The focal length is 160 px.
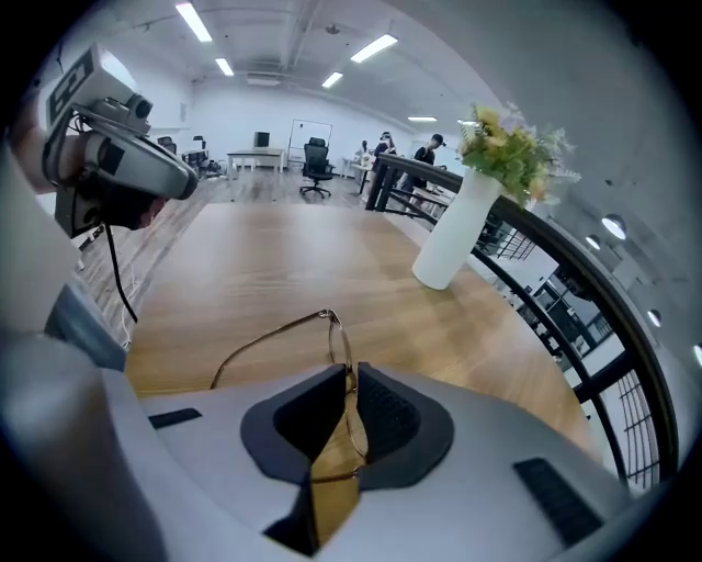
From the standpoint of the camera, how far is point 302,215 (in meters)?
0.445

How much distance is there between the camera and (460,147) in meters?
0.207

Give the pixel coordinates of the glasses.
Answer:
(333, 318)

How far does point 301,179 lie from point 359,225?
470.2cm

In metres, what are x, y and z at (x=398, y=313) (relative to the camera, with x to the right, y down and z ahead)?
(0.074, 0.050, 0.256)

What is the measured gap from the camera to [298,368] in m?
0.161

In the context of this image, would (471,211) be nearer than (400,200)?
Yes

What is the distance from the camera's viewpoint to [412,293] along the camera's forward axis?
301 millimetres

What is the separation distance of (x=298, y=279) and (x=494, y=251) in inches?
172.27

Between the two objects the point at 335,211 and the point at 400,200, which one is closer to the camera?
the point at 335,211

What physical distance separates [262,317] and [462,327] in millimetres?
324

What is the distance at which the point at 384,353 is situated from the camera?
0.197 m

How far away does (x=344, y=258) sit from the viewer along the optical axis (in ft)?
1.091

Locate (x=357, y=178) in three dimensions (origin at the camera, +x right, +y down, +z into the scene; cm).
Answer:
(16.5, -341.4, 492.4)

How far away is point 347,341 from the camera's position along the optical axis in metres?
0.198

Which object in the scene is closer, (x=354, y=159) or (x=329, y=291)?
(x=329, y=291)

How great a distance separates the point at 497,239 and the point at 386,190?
341.3cm

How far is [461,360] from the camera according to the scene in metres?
0.211
